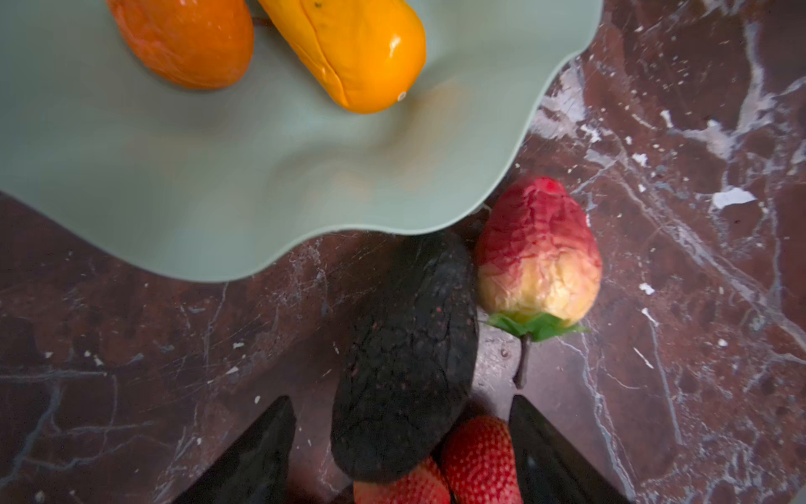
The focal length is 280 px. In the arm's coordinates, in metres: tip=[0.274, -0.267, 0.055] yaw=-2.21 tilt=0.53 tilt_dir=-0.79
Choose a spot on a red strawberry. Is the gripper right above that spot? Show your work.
Red strawberry: at (477, 464)
Spot straight below the gripper: (399, 414)
Gap right in the picture ≈ 0.033 m
Gap up in the picture ≈ -0.030 m
Picture right, in the arm's axes = (cos(yaw), sin(yaw)) = (cos(-2.21), sin(-2.21)) = (-0.597, -0.803)
Picture up, in the arm's axes = (-sin(yaw), cos(yaw)) = (0.803, -0.597)
Move = gap right · picture right + gap up · picture up = 0.033 · (-0.597, -0.803) + (-0.030) · (0.803, -0.597) = (-0.044, -0.009) m
New position = tip + move = (0.274, -0.267) + (-0.044, -0.009) = (0.230, -0.276) m
Distance to move = √((-0.044)² + (-0.009)²) = 0.045 m
Lined up (within 0.02 m)? 0.045 ≥ 0.02, so no
